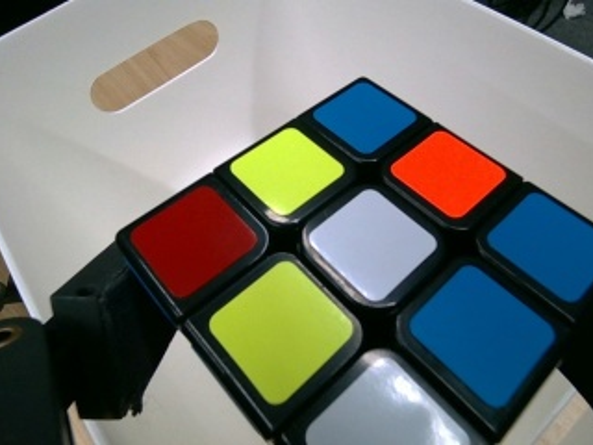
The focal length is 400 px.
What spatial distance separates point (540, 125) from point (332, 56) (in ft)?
0.417

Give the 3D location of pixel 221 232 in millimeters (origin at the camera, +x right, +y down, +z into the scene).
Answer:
(-13, 2, 72)

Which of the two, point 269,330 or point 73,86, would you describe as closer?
point 269,330

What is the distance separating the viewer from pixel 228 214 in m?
0.073

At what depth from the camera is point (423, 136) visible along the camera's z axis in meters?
0.080

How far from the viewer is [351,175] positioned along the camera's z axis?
0.249 ft

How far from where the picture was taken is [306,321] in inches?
2.45

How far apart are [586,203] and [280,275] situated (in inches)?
6.18

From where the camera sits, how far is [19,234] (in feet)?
0.462

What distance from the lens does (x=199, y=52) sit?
0.399 metres

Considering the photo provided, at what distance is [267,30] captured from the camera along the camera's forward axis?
26.0 cm

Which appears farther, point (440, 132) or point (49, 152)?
point (49, 152)

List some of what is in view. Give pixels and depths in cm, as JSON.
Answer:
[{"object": "scrambled colour cube", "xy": [367, 260], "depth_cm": 6.7}]

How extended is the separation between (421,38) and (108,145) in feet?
0.617

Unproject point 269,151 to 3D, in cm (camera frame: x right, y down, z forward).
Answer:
(-0.5, -1.4, 8.0)

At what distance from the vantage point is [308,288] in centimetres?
6.5

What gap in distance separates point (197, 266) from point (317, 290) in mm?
21

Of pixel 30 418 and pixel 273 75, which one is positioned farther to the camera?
pixel 273 75
